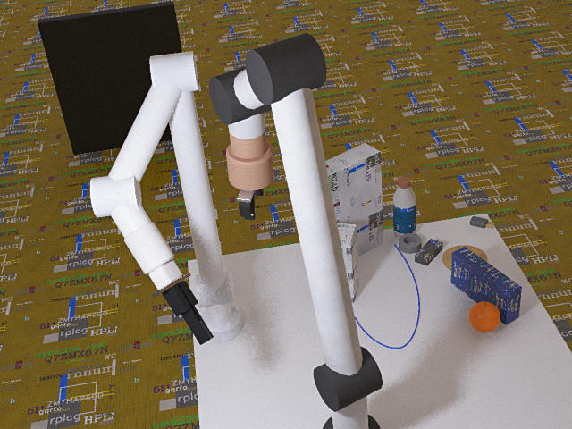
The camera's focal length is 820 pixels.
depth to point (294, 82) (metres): 1.2
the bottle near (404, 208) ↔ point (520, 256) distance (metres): 1.1
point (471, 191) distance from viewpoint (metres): 3.3
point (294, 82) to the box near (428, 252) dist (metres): 0.9
